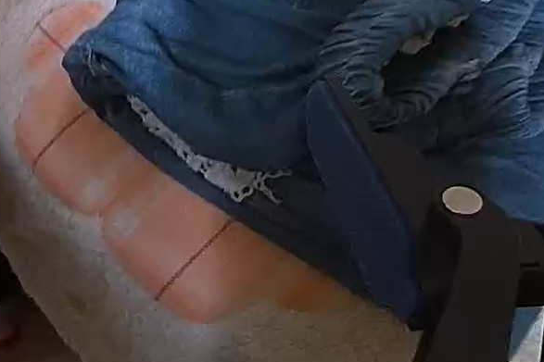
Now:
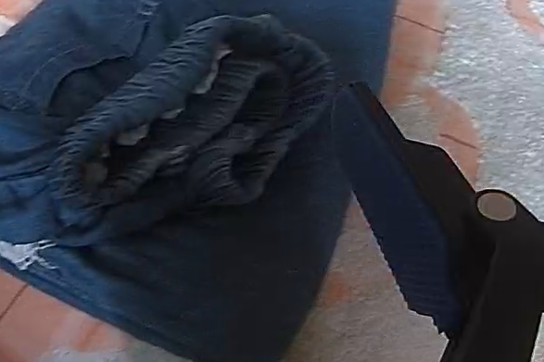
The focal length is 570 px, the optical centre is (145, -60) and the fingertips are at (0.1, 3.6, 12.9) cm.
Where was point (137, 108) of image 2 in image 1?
[433, 7]
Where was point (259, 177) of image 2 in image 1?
out of view
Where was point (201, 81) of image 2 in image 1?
out of view
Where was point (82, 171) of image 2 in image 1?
[372, 79]
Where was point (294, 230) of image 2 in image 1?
out of view
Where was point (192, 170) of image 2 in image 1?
[481, 92]
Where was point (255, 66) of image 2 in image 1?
out of view
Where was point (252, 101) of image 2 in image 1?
[531, 19]
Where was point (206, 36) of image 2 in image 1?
out of view
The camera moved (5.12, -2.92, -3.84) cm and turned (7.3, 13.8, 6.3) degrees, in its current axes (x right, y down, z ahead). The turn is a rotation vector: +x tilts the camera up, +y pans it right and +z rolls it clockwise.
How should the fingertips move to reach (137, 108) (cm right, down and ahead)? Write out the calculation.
In image 1: (433, 7)
Lens distortion: too large to triangulate
Estimated depth ≈ 20.4 cm
Right of the camera ≈ -0.3 cm
Down from the camera ≈ 6.2 cm
From the fingertips = (right, down, depth) - fingertips = (-0.3, 6.2, 20.4) - (0.1, 3.6, 12.9) = (-0.4, 2.6, 7.5) cm
Between the fingers? no
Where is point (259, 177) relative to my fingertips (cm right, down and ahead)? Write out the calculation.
In image 1: out of view, so can't triangulate
Estimated depth ≈ 19.6 cm
Right of the camera ≈ 4.3 cm
Down from the camera ≈ 8.8 cm
From the fingertips = (right, down, depth) - fingertips = (4.3, 8.8, 19.6) - (0.1, 3.6, 12.9) = (4.2, 5.2, 6.7) cm
Between the fingers? no
